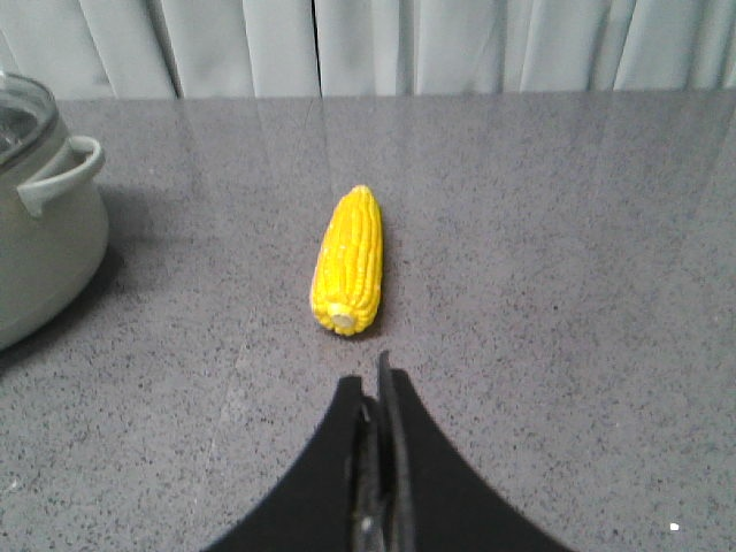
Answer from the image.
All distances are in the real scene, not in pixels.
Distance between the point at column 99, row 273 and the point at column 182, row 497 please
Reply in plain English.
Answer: 24 cm
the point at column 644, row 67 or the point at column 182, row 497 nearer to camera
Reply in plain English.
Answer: The point at column 182, row 497 is the nearer one.
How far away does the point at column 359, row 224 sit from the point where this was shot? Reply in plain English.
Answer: I'd estimate 46 cm.
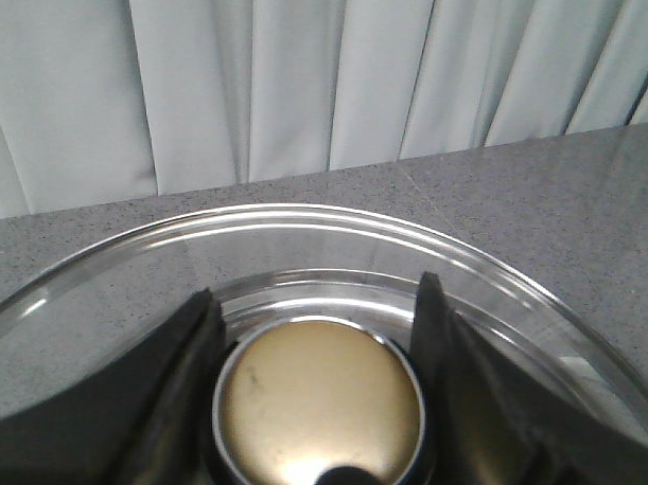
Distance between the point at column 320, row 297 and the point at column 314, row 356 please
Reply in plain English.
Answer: 10 cm
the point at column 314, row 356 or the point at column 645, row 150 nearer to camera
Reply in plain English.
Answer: The point at column 314, row 356 is the nearer one.
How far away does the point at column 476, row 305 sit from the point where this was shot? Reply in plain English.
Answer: I'd estimate 20 cm.
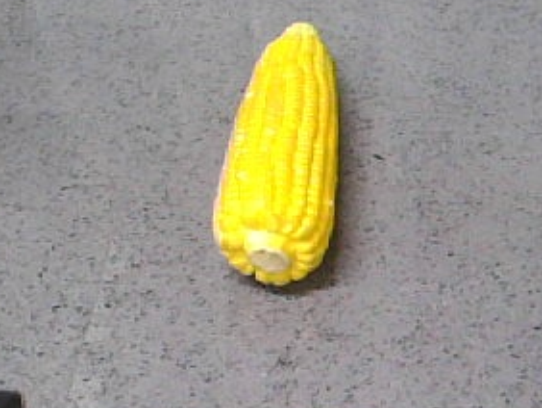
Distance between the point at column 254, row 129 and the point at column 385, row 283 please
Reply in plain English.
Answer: 9 cm
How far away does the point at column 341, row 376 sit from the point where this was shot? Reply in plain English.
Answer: I'd estimate 38 cm.
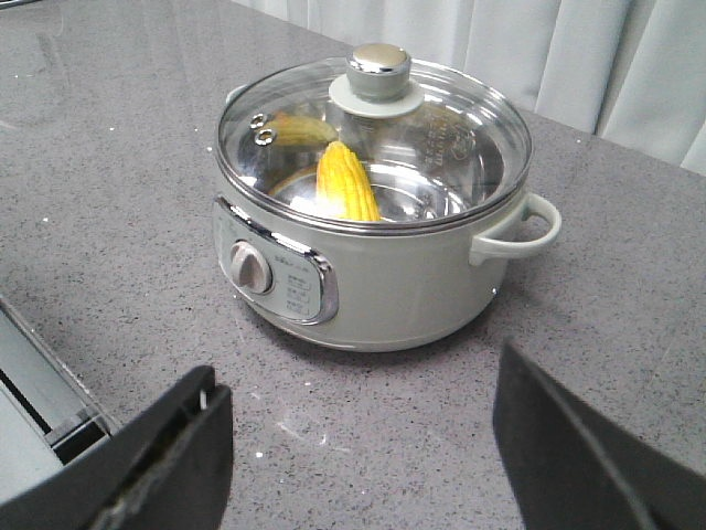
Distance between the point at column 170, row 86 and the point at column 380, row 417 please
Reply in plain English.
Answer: 59 cm
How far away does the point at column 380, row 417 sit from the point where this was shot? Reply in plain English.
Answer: I'd estimate 39 cm.
